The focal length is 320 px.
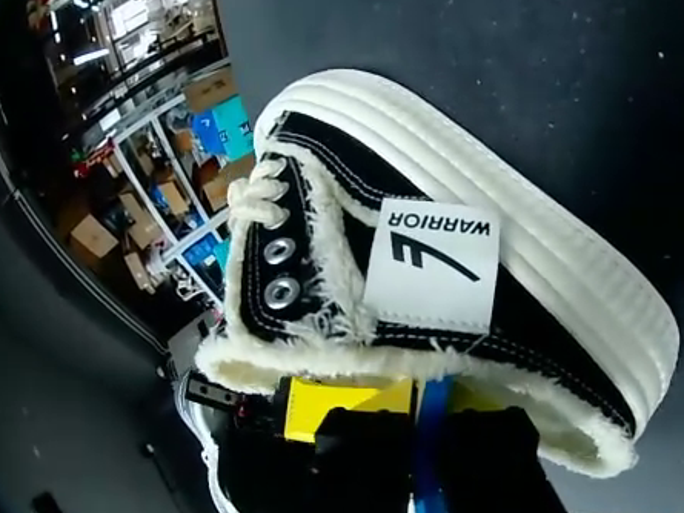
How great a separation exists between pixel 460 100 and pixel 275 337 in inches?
3.98

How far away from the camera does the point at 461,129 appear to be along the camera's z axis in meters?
0.11

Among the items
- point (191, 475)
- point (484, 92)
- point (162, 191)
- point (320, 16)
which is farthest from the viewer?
point (191, 475)

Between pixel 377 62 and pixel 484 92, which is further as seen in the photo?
pixel 377 62

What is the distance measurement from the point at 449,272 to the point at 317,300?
0.04 metres

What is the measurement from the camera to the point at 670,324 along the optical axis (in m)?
0.06

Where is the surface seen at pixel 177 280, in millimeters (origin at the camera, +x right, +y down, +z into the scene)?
(-1680, 235, 2960)

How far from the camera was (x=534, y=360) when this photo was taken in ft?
0.23

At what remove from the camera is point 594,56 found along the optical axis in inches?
2.01

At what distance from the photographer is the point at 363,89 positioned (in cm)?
12.3

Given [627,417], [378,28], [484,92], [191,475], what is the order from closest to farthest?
[627,417]
[484,92]
[378,28]
[191,475]

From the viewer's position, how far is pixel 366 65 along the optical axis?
139 mm

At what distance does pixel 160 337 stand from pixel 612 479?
4.14 metres

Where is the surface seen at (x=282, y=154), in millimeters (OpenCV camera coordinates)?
(-28, -45, 138)

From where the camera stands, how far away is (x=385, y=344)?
8.0cm

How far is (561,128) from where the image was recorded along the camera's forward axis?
0.07 metres

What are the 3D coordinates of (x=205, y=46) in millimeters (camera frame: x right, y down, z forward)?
(-1194, -1587, 2000)

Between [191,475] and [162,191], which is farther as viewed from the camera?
[191,475]

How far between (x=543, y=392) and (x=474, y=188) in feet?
0.21

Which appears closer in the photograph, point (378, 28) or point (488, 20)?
point (488, 20)

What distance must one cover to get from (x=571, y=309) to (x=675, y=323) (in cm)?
4.2

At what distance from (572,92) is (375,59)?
0.309 feet

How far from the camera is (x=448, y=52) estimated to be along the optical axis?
9.4cm
